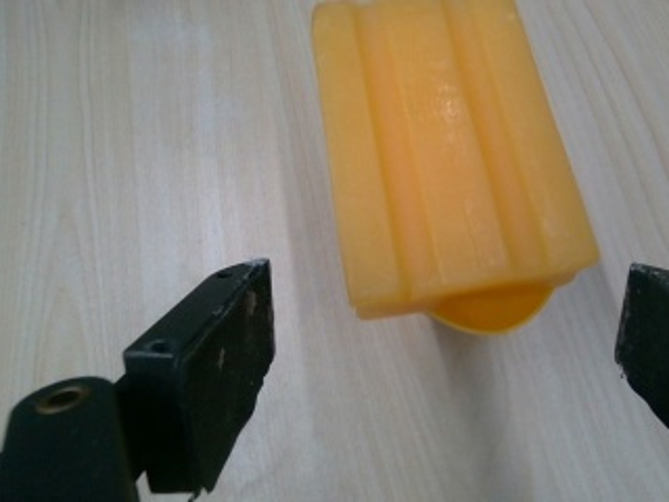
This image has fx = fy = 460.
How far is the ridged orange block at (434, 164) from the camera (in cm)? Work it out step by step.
Physical span ~ 6.9 cm
Edge pixels: (332, 178), (562, 148)
Span in pixels = sqrt((562 - 332)**2 + (178 - 148)**2) = 232 px
Depth = focal length * physical span / span in pixels = 460 * 6.9 / 232 = 13.7 cm
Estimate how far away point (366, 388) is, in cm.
19.9
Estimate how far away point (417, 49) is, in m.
0.15
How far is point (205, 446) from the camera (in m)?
0.07
